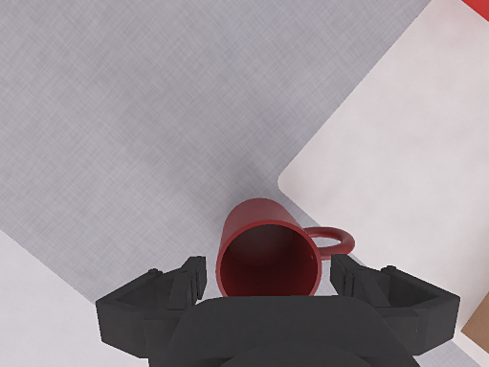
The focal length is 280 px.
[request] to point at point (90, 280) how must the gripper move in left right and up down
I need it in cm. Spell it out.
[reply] Left by seventeen centimetres, then down by six centimetres
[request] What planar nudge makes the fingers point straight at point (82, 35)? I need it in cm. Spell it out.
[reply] Left by fifteen centimetres, then up by sixteen centimetres
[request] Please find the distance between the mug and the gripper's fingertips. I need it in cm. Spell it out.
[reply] Eleven centimetres
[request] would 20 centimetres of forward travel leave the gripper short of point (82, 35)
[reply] No
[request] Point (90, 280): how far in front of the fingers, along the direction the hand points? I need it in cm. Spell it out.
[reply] Ten centimetres
